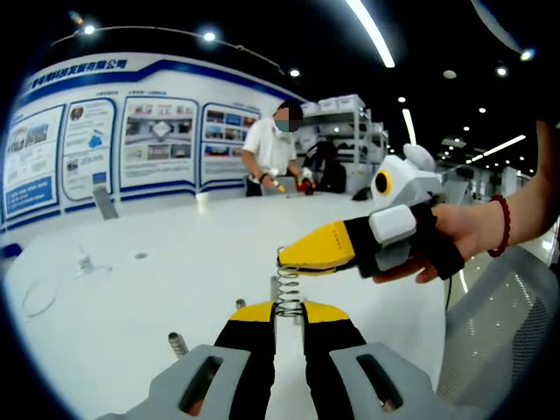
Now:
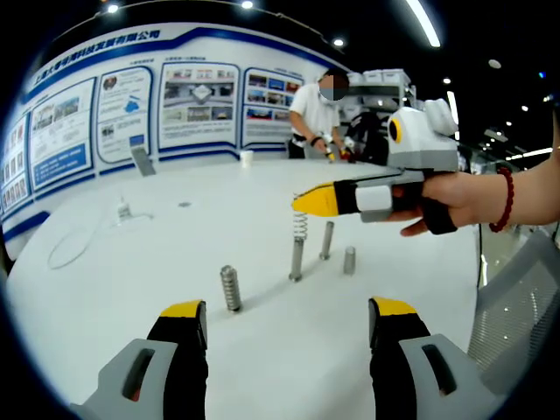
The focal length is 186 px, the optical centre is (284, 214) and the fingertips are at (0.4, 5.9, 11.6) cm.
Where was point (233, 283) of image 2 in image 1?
[181, 346]
